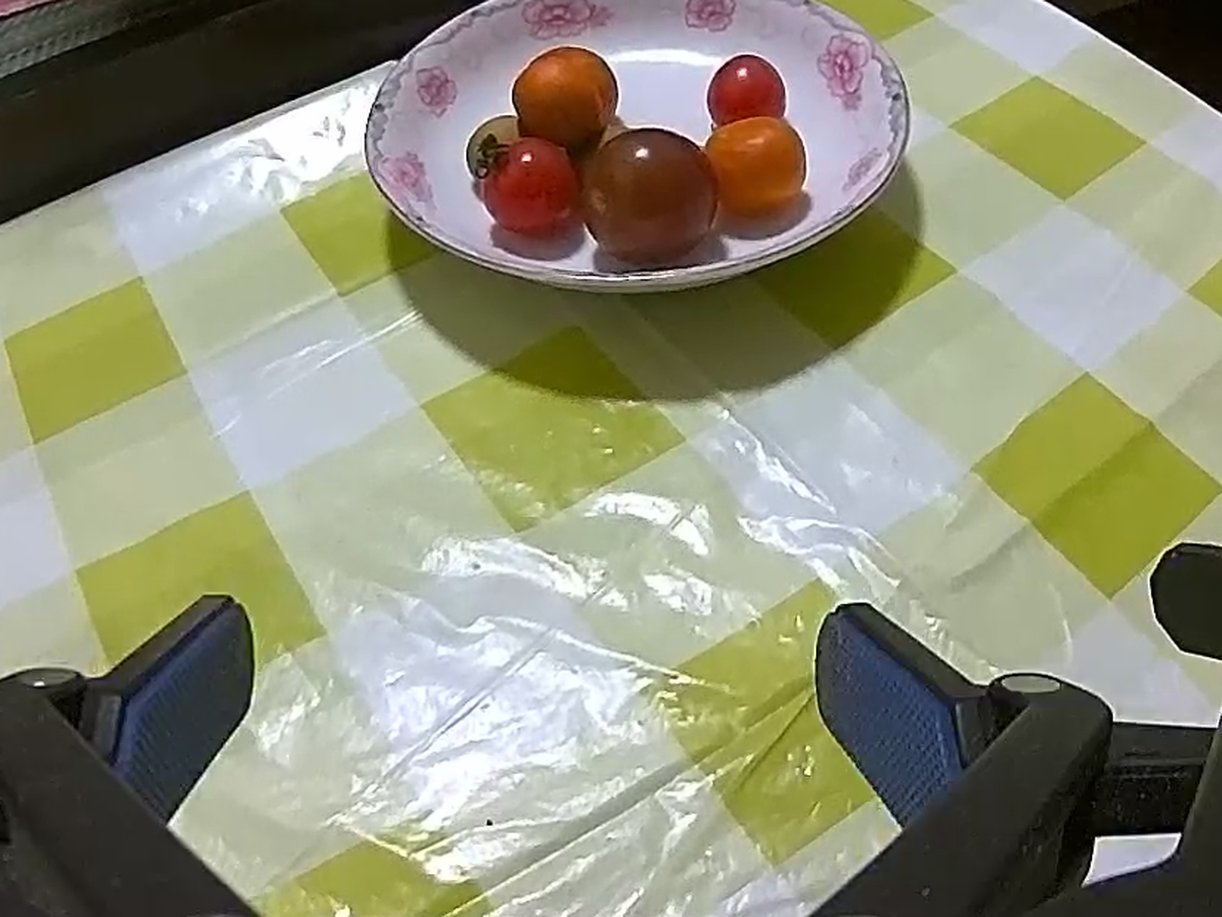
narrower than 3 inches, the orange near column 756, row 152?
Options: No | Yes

Yes

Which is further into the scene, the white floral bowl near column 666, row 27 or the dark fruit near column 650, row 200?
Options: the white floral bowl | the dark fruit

the white floral bowl

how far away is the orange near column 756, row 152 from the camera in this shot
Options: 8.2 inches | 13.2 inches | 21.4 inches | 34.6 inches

13.2 inches

